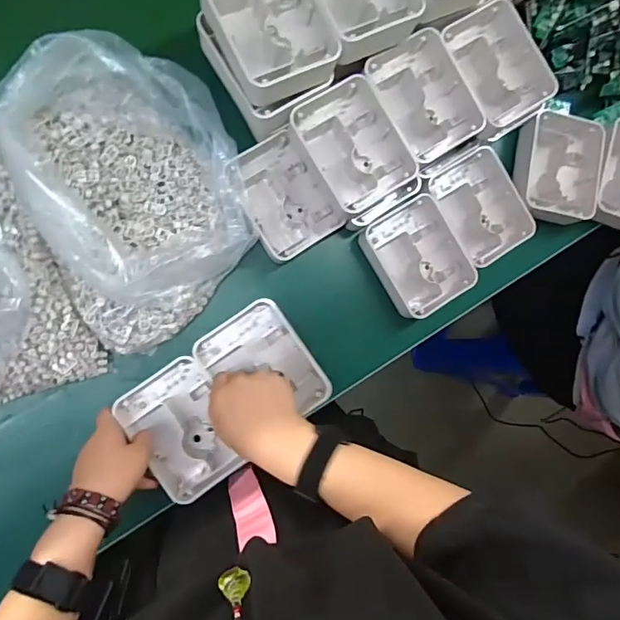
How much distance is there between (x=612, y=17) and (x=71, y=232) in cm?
65.8

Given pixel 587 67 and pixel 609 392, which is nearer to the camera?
pixel 587 67

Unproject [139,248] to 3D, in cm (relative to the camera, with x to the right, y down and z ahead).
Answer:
(-18.7, -6.7, 51.0)

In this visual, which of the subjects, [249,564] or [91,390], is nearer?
[249,564]

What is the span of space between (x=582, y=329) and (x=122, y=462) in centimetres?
69.4

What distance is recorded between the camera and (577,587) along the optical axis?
0.25 m

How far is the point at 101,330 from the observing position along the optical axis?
49.4cm

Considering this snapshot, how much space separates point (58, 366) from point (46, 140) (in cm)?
23.3

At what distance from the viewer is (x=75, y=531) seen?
379 mm

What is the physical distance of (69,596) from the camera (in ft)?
1.17

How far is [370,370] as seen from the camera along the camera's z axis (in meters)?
0.59

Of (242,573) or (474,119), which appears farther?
(474,119)

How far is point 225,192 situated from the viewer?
0.50 m

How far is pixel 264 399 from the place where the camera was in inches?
16.86

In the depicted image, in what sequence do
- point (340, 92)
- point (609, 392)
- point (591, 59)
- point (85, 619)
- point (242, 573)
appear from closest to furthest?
point (242, 573) → point (85, 619) → point (340, 92) → point (591, 59) → point (609, 392)

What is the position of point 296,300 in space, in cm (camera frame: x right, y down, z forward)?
(-1.7, -1.1, 58.4)

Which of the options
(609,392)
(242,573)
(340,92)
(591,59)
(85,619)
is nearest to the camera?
(242,573)

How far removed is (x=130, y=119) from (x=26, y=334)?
0.25 metres

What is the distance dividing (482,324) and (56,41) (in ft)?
3.60

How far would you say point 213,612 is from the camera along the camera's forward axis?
267 mm

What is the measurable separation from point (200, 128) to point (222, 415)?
301mm

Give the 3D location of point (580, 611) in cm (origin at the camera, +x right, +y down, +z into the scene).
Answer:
(13.7, 15.2, 23.4)

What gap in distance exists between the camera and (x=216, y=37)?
0.45 metres
